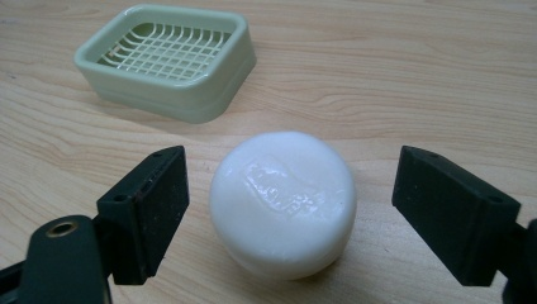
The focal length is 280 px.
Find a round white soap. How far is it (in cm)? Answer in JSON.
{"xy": [284, 193], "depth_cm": 11.4}
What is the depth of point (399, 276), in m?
0.125
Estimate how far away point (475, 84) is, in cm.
18.1
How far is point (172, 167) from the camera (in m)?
0.083
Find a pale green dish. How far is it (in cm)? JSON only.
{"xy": [165, 62], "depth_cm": 21.1}
